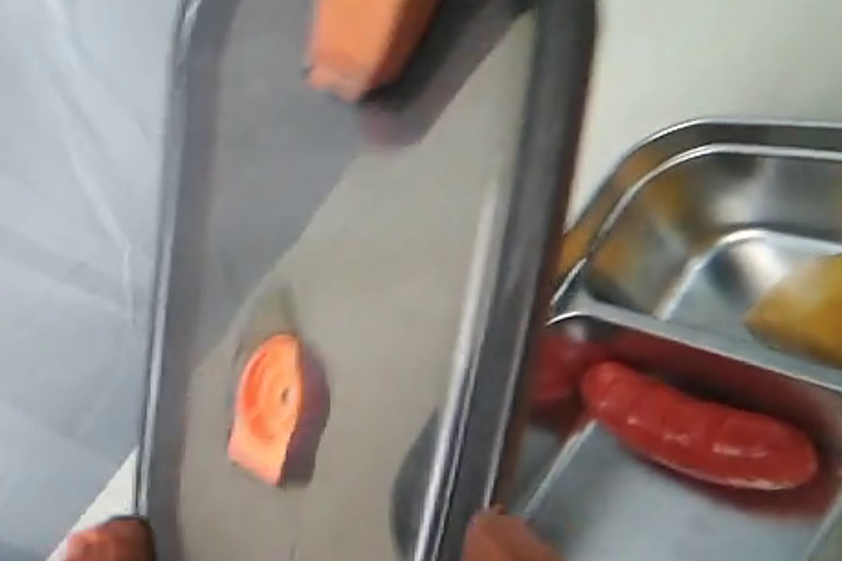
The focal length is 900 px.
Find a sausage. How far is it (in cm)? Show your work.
Pixel: (710, 442)
Opposite edges: (583, 394), (813, 476)
Span in pixels = sqrt((813 - 583)^2 + (476 - 394)^2) = 244 px
Physical span ≈ 8.8 cm
Depth = focal length * physical span / span in pixels = 900 * 8.8 / 244 = 32.5 cm
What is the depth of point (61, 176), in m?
0.619
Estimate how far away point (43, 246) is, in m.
0.627
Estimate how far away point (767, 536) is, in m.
0.312
